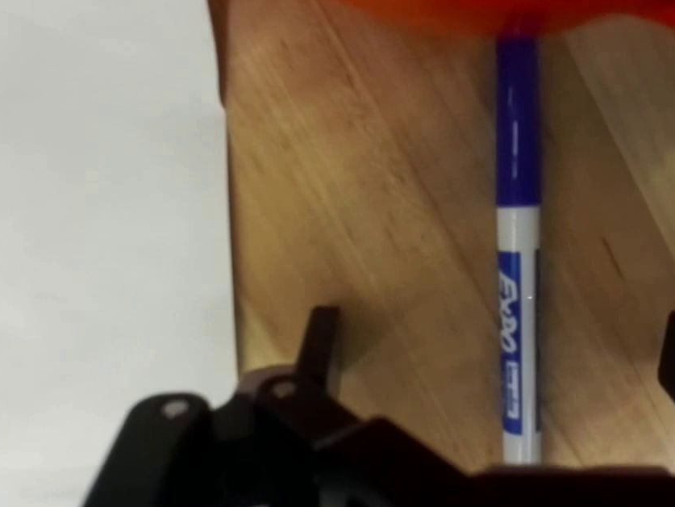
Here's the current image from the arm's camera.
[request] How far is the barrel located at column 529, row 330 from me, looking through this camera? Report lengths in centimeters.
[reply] ~15.4cm
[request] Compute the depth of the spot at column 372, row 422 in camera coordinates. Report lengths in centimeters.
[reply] ~9.5cm
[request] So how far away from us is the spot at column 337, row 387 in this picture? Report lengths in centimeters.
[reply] ~14.0cm
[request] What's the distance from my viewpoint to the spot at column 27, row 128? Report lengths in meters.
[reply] ~0.161m
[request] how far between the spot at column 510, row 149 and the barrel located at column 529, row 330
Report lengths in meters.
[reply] ~0.048m
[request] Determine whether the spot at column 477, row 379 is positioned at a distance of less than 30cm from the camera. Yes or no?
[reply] Yes
